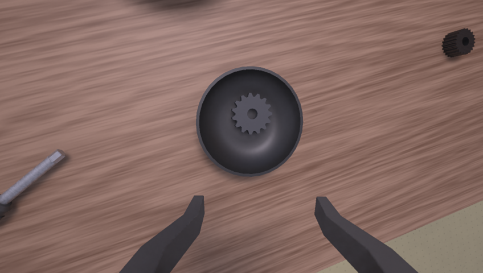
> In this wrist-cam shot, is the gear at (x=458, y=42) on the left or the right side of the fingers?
right
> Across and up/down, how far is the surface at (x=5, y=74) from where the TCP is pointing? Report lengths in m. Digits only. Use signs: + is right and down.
[-0.225, -0.068]
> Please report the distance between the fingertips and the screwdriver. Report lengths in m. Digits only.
0.216
